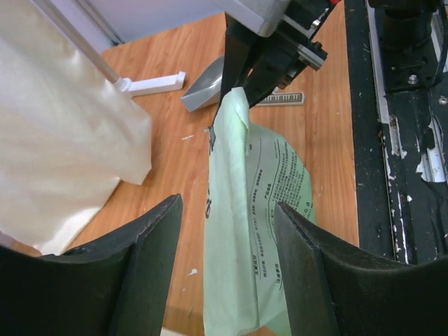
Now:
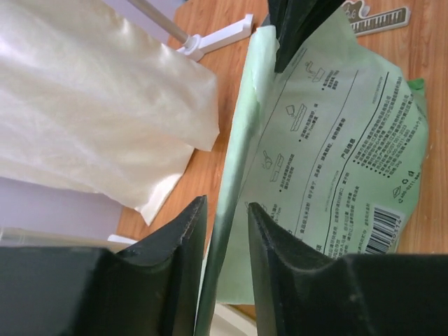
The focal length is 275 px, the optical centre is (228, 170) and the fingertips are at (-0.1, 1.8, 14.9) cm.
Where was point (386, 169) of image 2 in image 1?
[293, 203]
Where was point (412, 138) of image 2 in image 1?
[303, 180]
